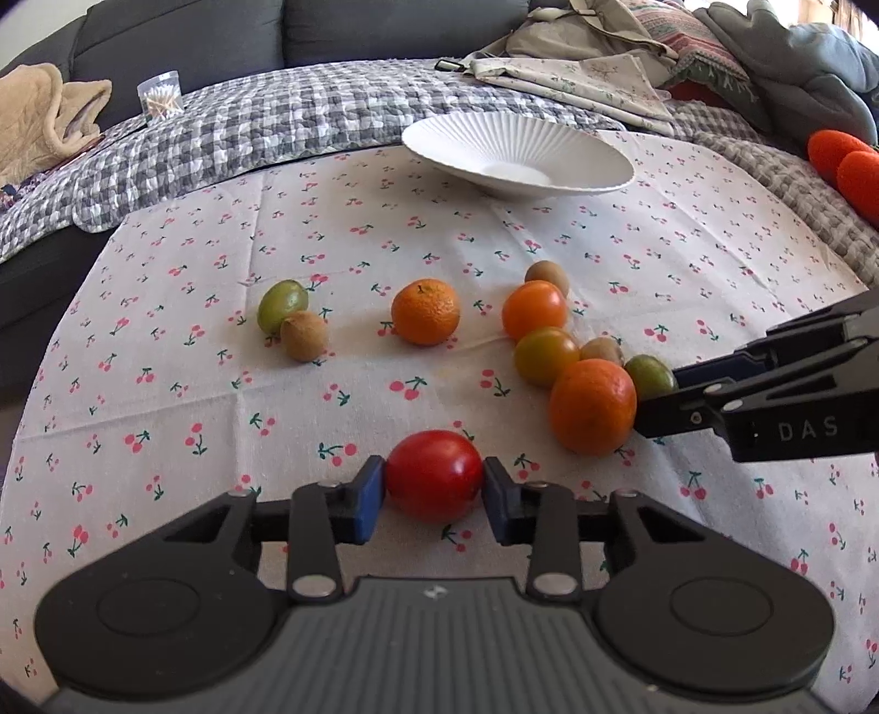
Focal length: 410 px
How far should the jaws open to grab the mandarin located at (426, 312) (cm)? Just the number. 3.6
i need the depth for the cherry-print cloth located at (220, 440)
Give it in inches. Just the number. 7.1
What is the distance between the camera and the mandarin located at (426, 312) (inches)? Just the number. 8.1
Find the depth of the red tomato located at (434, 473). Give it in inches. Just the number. 5.3
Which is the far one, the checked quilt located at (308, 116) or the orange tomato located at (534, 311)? checked quilt
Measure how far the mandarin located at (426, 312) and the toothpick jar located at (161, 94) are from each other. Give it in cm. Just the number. 61.9
